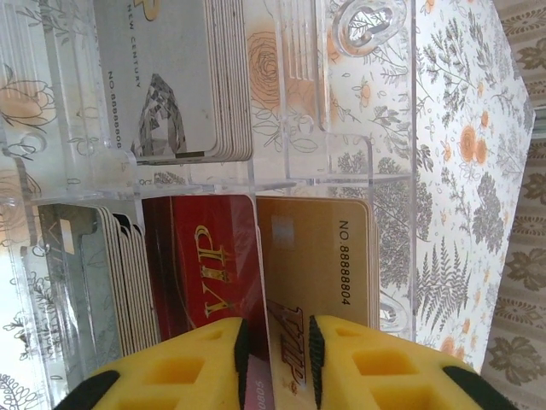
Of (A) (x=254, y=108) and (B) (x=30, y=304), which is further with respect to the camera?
(A) (x=254, y=108)

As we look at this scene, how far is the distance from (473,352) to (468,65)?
13.98 inches

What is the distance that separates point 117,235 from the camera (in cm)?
8.9

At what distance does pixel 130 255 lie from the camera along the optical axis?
3.60 inches

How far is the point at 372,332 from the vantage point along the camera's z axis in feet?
0.25

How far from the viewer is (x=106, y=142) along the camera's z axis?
0.14 meters

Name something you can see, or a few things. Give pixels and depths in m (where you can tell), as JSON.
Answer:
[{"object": "clear tray", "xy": [375, 171]}, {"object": "orange-tan card", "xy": [319, 256], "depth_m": 0.094}, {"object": "red card", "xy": [201, 256], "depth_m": 0.092}]

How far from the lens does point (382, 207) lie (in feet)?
0.88

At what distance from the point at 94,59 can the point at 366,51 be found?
0.18m

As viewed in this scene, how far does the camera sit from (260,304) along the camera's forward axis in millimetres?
89

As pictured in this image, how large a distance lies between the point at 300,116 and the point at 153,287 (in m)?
0.14

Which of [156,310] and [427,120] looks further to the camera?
[427,120]

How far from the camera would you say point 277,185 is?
0.20 metres

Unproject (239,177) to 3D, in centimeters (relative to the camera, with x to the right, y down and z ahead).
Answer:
(-1.9, -1.5, 17.8)

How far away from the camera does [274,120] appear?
0.627 feet

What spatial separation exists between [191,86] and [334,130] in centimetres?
15.6

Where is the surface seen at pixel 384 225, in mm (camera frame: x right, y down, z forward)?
(89, 17, 273)

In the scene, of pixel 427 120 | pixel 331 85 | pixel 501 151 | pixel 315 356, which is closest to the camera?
pixel 315 356
